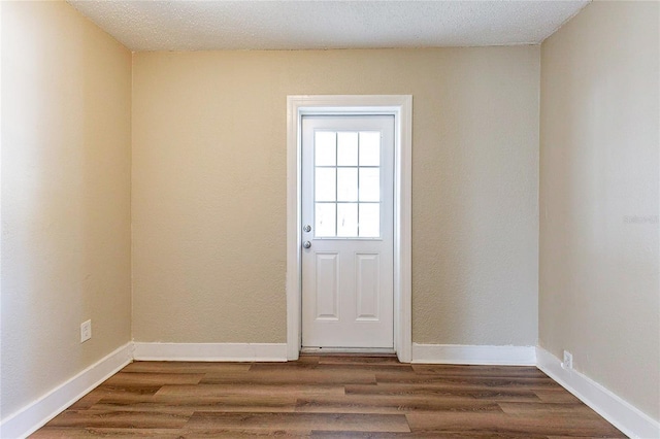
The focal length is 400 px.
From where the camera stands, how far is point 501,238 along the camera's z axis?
3.00 meters

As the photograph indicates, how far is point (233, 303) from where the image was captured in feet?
10.1

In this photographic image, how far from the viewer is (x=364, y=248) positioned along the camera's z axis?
327 cm

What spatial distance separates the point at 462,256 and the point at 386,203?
72 centimetres

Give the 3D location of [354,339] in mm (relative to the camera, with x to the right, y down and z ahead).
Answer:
(199, 984, 3270)

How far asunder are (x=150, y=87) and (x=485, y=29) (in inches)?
97.7

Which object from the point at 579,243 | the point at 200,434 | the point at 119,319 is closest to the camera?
the point at 200,434

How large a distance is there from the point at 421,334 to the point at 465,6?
89.0 inches

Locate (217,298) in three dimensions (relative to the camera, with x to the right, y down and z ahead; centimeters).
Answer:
(-87, 61, 309)

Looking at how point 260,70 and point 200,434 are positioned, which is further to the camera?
point 260,70

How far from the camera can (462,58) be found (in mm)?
3006

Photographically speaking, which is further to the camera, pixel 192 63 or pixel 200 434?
pixel 192 63

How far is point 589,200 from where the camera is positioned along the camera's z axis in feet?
7.80

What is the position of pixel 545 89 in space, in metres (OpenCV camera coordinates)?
(1.56, -0.95, 2.90)

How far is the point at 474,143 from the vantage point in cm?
300

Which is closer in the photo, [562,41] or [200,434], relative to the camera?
[200,434]

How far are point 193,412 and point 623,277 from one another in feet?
8.07

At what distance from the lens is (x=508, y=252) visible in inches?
118

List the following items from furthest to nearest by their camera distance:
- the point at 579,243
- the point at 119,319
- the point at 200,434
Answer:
the point at 119,319, the point at 579,243, the point at 200,434

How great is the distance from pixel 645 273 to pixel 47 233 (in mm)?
3141

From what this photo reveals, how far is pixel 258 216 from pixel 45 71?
155 centimetres

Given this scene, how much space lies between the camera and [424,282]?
3.04m

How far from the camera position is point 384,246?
3.26 meters
